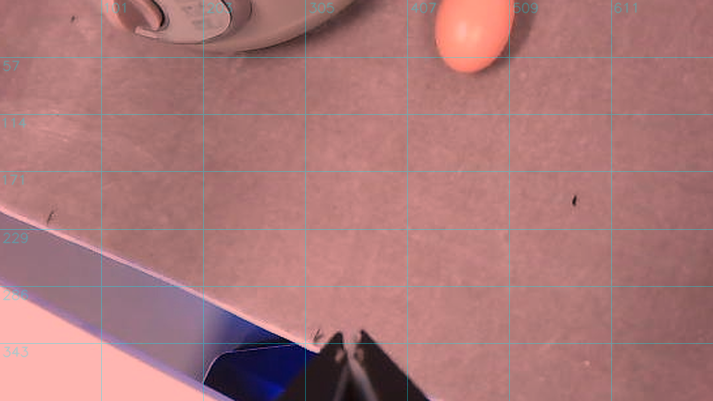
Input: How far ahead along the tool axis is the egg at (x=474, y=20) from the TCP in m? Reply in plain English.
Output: About 0.226m.
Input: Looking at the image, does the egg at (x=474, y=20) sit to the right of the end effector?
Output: Yes
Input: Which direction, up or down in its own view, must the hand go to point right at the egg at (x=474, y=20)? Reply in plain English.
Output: Up, in its own frame.
